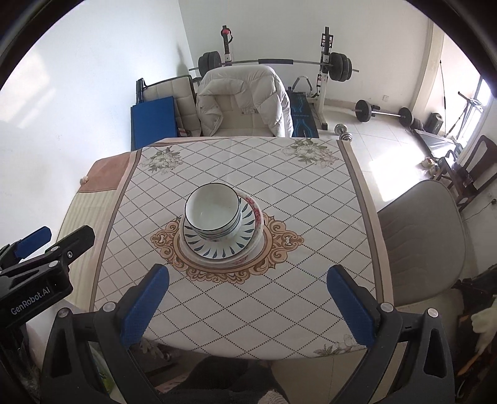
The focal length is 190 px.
Quick check: the smaller white bowl @ (213, 206) wider than 3 inches? Return JSON.
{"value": true}
Of the two, the smaller white bowl @ (213, 206) and the white jacket, which one is farther back? Return JSON.
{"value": "white jacket"}
